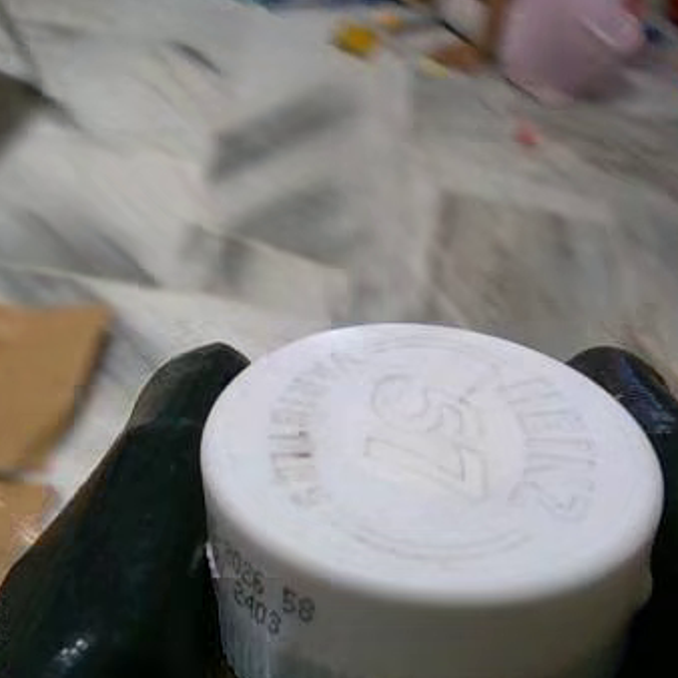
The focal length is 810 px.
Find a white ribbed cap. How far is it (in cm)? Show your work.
Pixel: (434, 532)
Edge pixels: (209, 547), (650, 547)
Apparent size = 650 - 209 = 441 px
Real size: about 3.3 cm
Distance from the camera = focal length * real size / apparent size = 810 * 3.3 / 441 = 6.1 cm
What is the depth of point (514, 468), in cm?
6.3
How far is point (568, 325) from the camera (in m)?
1.15
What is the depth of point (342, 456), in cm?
6.4
